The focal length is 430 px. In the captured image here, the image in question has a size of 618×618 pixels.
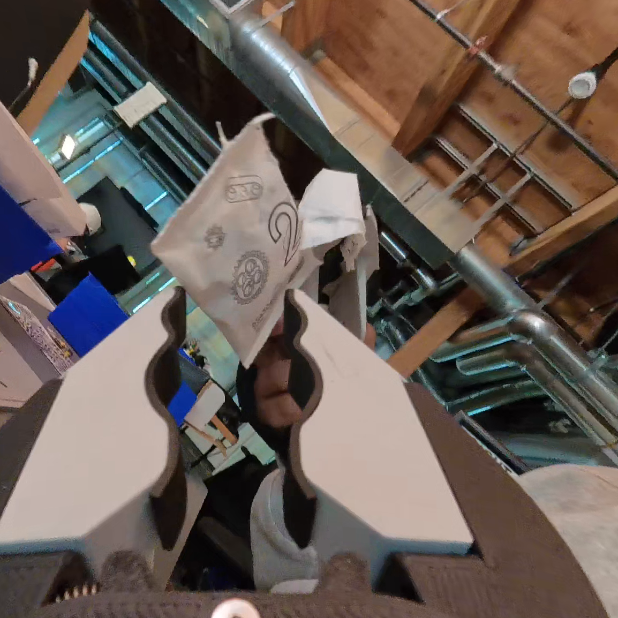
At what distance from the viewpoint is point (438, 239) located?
3064 mm

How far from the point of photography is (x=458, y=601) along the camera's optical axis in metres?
0.058

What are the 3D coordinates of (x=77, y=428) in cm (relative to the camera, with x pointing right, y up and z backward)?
(-4.4, -2.3, -7.4)

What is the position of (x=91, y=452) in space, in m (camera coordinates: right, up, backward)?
(-0.039, -0.026, -0.070)

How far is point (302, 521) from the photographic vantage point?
75 millimetres

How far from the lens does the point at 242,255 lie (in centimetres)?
13.8

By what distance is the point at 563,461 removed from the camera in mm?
3408

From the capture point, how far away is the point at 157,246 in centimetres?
11.7

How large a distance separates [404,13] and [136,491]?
12.345ft

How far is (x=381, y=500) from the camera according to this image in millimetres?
70

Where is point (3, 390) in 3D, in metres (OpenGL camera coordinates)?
(-0.237, -0.064, -0.295)

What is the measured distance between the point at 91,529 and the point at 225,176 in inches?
3.89

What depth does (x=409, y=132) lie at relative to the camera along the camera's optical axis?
130.00 inches

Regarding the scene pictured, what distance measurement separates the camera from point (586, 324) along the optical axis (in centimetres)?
368.1
